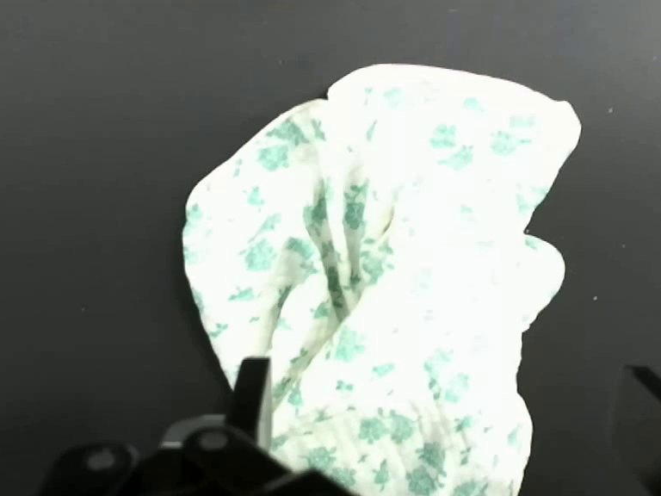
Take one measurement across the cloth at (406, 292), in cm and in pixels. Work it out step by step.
True size ≈ 17.0 cm
Opposite edges: (183, 249), (534, 317)
Apparent size = √((534 - 183)² + (317 - 249)²) = 358 px
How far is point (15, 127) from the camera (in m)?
0.246
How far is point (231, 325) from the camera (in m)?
0.266
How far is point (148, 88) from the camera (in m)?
0.255
